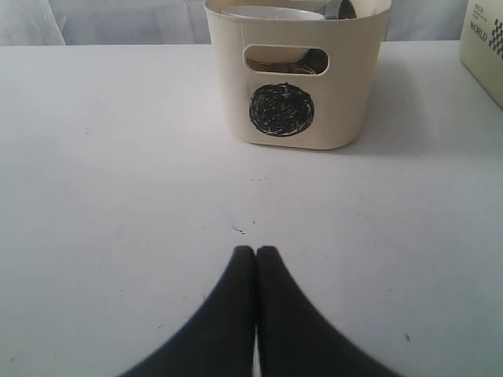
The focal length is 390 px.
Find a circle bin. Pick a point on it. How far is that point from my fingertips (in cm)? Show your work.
Where the fingertips would meet: at (255, 274), depth ≈ 12.0 cm
Circle bin: at (315, 111), depth ≈ 38.4 cm
Ahead = object depth - fingertip depth = 38.4 - 12.0 = 26.4 cm
Right of the fingertips ≈ 6.3 cm
Down from the fingertips ≈ -9.1 cm
Distance = sqrt(ahead^2 + right^2 + down^2) = sqrt(26.4^2 + 6.3^2 + (-9.1)^2) = 28.6 cm
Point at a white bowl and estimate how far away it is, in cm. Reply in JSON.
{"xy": [269, 54], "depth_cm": 37.6}
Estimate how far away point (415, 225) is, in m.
0.331
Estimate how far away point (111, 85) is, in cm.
57.5
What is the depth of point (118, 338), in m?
0.263
